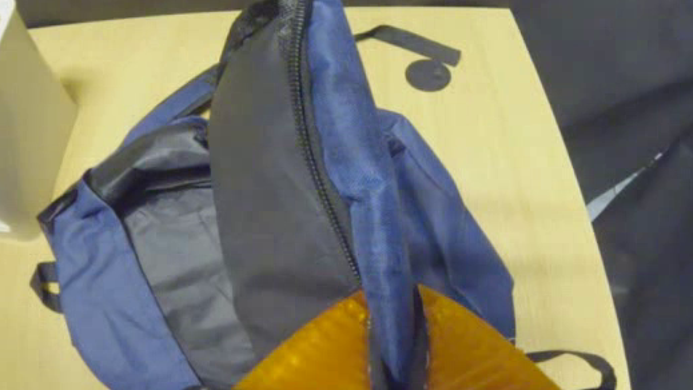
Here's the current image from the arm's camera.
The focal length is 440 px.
the camera and the spot at pixel (632, 351) more than 20 inches apart?
Yes
the camera and the spot at pixel (600, 139) more than 20 inches apart?
Yes
the camera and the spot at pixel (493, 207) more than 7 inches apart?
Yes
the camera and the spot at pixel (504, 271) more than 8.5 inches apart?
Yes
the camera and the spot at pixel (560, 282) more than 10 inches apart?
Yes
